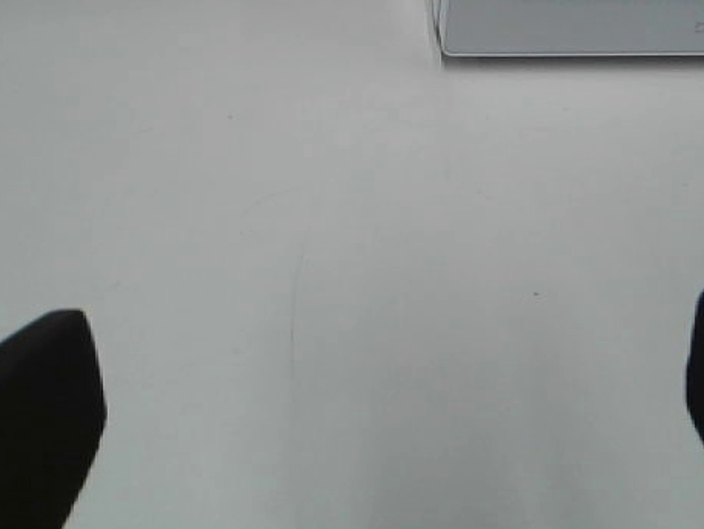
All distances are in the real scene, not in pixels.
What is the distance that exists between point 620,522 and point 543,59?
0.334 metres

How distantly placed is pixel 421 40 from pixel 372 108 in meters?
0.086

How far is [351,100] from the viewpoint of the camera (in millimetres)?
533

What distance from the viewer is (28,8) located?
60.2 cm

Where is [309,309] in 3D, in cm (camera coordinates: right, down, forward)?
(-2.3, 2.5, 43.1)

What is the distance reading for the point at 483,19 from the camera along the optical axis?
1.680ft

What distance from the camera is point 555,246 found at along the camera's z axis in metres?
0.451

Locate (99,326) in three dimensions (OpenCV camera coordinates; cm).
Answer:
(-13.7, 3.3, 42.9)

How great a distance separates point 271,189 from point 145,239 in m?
0.081

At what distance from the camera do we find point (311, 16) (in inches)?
23.29

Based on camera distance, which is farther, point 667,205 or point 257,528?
point 667,205

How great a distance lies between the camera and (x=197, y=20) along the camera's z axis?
59.0 centimetres

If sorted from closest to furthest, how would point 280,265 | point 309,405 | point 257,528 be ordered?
point 257,528 → point 309,405 → point 280,265

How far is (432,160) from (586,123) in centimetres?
11.3

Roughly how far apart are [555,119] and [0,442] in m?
0.472

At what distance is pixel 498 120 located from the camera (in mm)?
515

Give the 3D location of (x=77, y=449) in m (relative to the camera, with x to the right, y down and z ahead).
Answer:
(-0.040, 0.027, 0.118)

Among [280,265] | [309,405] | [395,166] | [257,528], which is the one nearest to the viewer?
[257,528]

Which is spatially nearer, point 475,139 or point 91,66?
point 475,139

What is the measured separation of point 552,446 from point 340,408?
0.352 feet

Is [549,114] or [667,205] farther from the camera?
[549,114]

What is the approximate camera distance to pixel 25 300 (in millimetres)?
441

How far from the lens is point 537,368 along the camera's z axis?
40.6 cm
